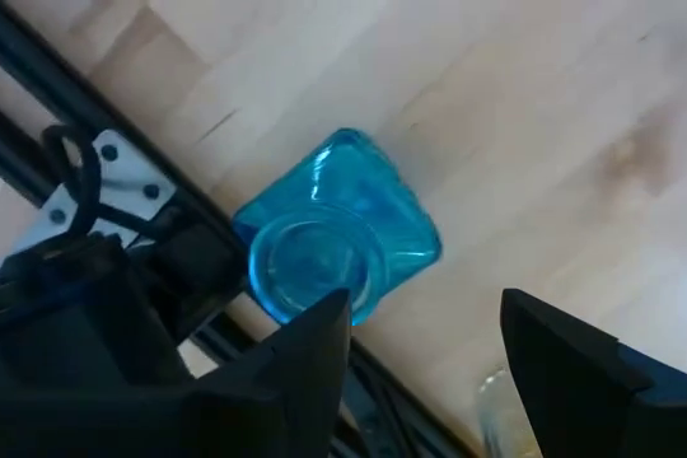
Q: Relative to the gripper, where exactly is the teal square-shouldered vase @ <332, 242>: left/right, above/below, ahead/behind?
A: 29 millimetres to the left, then 4 millimetres up, then 37 millimetres forward.
